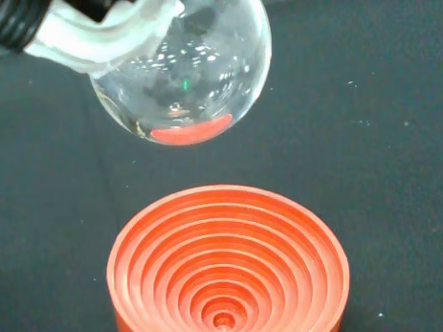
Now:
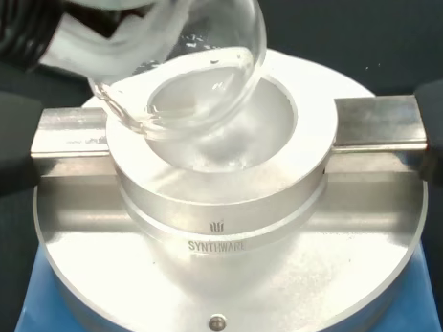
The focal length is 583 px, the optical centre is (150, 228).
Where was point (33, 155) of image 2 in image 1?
out of view
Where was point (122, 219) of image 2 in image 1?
out of view
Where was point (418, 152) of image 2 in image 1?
out of view
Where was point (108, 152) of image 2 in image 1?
out of view
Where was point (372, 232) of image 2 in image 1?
out of view
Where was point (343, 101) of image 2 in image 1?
out of view
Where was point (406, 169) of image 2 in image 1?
out of view
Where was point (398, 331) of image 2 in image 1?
out of view
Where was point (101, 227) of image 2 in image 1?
out of view
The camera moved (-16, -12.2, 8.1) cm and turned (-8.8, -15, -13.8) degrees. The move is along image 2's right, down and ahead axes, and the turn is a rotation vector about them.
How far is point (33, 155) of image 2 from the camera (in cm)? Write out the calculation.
In image 1: out of view, so can't triangulate
Depth by eye ≈ 20.4 cm
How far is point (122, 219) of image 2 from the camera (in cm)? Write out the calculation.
In image 1: out of view, so can't triangulate
Depth by eye ≈ 21.1 cm
